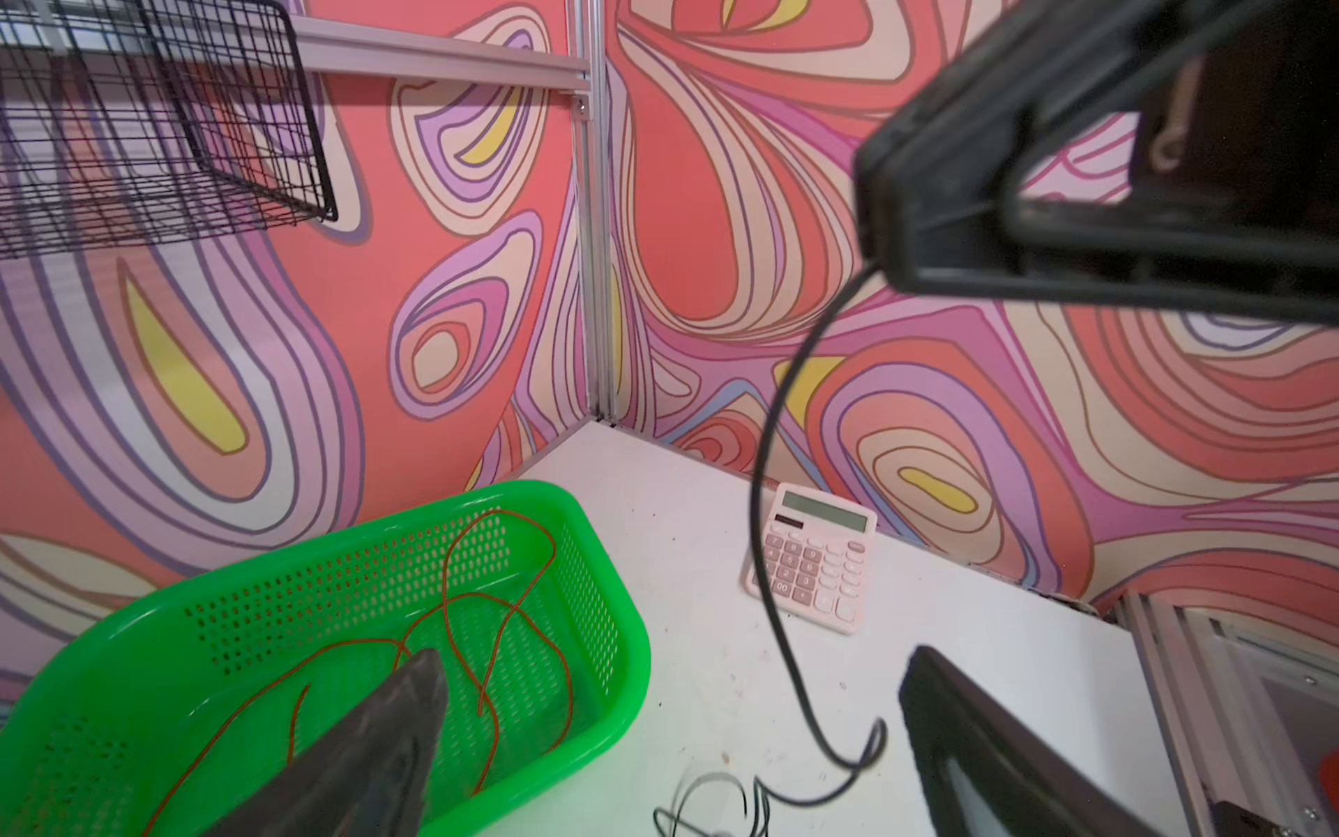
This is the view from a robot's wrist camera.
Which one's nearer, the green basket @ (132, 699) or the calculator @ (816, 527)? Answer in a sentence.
The green basket is nearer the lens.

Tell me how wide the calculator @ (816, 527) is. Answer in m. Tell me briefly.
About 0.114 metres, judging by the image.

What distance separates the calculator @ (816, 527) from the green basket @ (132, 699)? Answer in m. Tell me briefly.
Around 0.601 metres, point to point.

